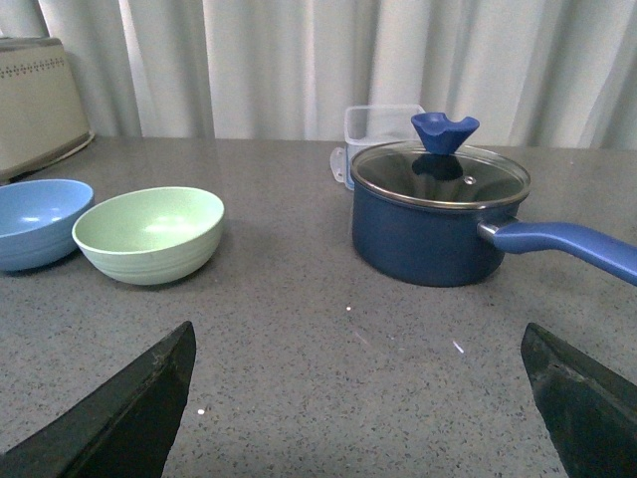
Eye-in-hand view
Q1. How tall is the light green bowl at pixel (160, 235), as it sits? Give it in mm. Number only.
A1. 57

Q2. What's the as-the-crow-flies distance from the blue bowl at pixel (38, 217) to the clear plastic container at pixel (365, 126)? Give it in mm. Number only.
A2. 547

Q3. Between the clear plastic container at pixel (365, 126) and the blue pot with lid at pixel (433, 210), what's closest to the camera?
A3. blue pot with lid

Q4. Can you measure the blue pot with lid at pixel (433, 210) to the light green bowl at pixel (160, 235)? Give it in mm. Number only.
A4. 289

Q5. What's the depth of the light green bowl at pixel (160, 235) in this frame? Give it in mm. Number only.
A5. 434

